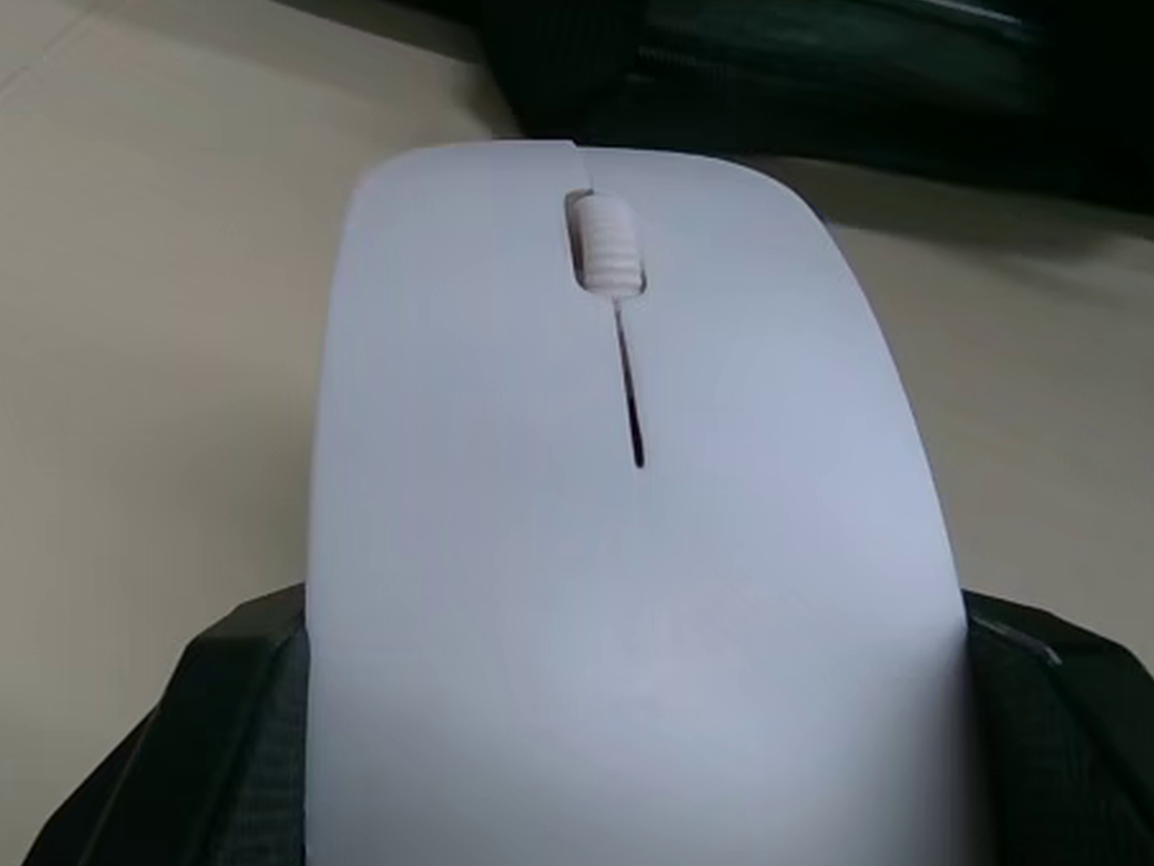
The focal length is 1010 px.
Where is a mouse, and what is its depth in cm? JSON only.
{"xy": [648, 839], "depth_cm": 7.2}
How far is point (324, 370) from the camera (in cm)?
9.1
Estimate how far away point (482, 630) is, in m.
0.077
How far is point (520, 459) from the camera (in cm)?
8.5
